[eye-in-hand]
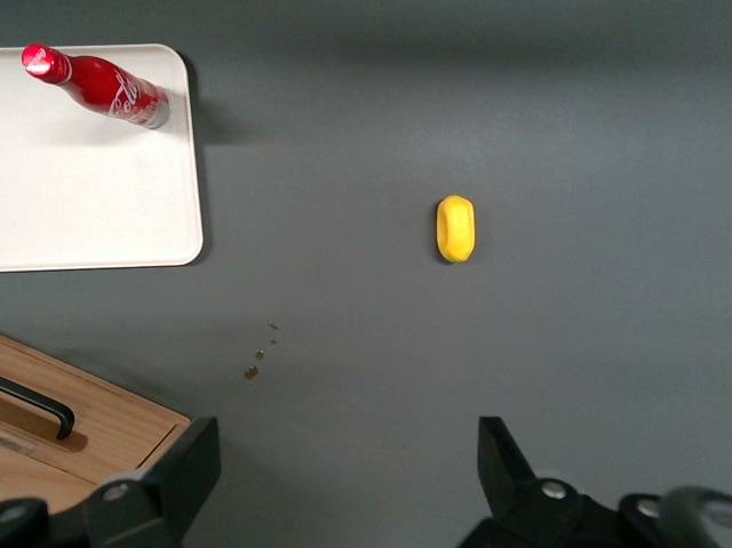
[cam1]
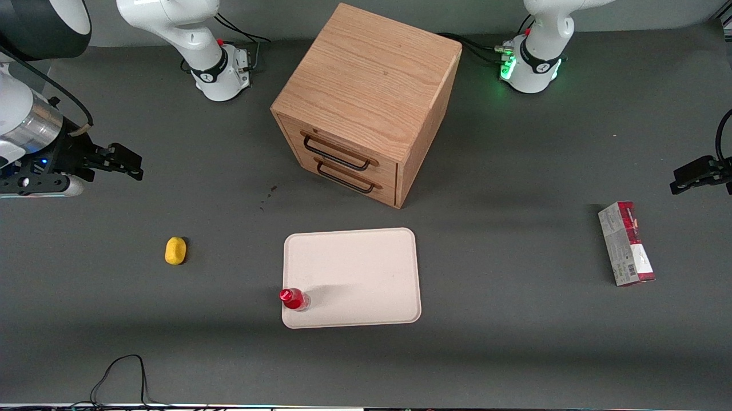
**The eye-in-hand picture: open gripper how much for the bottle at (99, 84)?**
approximately 49 millimetres

